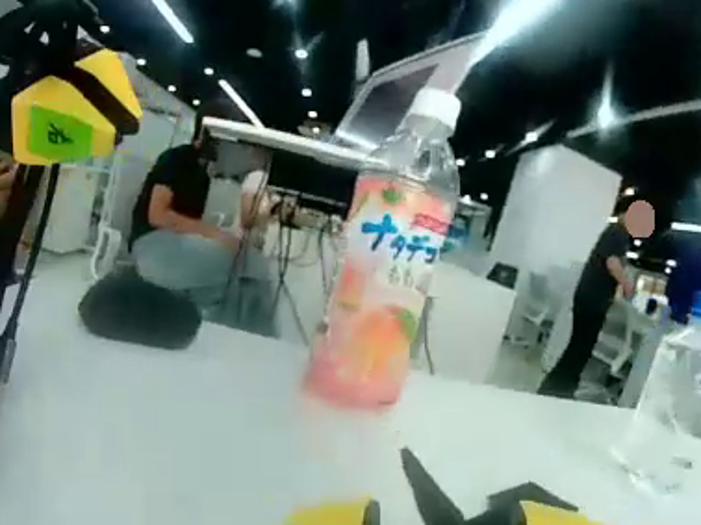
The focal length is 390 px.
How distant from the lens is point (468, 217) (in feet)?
16.503

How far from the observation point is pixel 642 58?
2241 millimetres

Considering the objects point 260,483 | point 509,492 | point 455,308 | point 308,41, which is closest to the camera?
point 260,483

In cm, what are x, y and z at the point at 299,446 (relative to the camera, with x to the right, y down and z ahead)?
(-2.9, 8.7, 17.7)

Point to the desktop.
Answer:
[125, 499]

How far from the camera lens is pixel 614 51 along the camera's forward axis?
2377mm

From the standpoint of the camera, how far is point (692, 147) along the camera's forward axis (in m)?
2.783

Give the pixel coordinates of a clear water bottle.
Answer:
(672,397)

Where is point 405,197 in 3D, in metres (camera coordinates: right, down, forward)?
(0.030, -0.037, 0.220)

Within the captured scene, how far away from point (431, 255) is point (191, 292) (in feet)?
4.502

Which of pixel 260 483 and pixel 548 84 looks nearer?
pixel 260 483

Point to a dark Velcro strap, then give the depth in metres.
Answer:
[468, 514], 0.143 metres

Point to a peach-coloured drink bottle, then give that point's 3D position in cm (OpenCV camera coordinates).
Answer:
[384,277], at (1.9, 0.8, 22.0)

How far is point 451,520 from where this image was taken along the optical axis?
0.451ft

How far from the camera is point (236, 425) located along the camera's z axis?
18.1 centimetres

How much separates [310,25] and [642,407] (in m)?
4.262

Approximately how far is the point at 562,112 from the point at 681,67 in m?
1.622

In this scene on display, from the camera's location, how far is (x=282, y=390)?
9.21 inches

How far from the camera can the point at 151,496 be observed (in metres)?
0.114

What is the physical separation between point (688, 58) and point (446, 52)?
296.9cm

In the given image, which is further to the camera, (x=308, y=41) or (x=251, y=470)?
(x=308, y=41)
